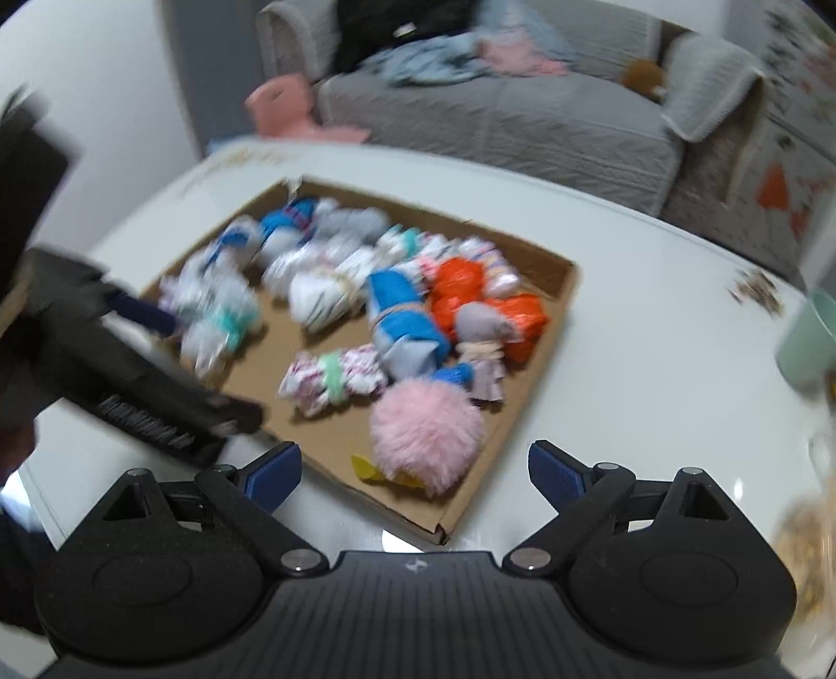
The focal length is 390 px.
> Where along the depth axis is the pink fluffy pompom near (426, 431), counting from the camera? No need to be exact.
19cm
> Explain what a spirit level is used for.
A spirit level is used to check whether a surface is perfectly horizontal or vertical.
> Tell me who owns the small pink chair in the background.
I can't tell who owns the chair from a photo.
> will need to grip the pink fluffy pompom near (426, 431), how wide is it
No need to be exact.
6cm
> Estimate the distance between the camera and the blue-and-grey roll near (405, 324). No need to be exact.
22cm
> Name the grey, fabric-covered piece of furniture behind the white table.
It is a sofa.
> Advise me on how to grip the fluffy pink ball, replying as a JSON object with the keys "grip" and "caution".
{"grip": "Close the jaws gently around the middle of the ball", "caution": "Avoid squeezing hard or snagging the fluffy fibres"}
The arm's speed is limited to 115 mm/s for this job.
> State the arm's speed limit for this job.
115 mm/s
